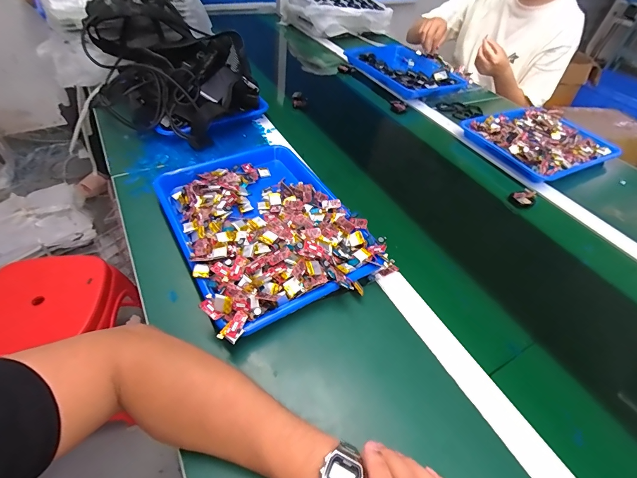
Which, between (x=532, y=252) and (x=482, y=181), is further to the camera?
(x=532, y=252)

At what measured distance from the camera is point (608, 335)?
3.108 feet

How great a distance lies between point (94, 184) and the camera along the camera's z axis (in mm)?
1506

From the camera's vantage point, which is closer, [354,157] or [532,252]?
[532,252]

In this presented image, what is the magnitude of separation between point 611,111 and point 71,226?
2732mm

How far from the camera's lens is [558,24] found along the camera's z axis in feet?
3.031

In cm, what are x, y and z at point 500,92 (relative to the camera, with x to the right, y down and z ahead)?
(57.8, -46.3, 104.2)

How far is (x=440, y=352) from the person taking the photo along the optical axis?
413mm

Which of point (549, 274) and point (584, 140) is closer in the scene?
point (584, 140)

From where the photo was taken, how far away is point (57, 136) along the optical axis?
70.48 inches

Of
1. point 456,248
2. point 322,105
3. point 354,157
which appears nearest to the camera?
point 456,248

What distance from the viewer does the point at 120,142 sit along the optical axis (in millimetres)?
675

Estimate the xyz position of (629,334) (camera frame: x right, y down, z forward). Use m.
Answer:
(0.854, 0.263, 0.902)

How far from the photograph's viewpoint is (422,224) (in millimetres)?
1350

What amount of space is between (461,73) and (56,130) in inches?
78.37

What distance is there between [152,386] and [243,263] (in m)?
0.165

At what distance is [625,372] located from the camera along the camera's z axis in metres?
0.856

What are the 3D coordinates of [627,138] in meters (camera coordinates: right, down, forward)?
(1.637, -0.531, 1.743)

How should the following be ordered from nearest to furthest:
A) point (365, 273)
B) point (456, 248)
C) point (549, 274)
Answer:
point (365, 273) → point (549, 274) → point (456, 248)

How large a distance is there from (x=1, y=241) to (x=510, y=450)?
1431 millimetres

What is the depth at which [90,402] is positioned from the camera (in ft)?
0.869

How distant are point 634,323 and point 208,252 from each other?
1.130 metres

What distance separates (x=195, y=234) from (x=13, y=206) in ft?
3.543
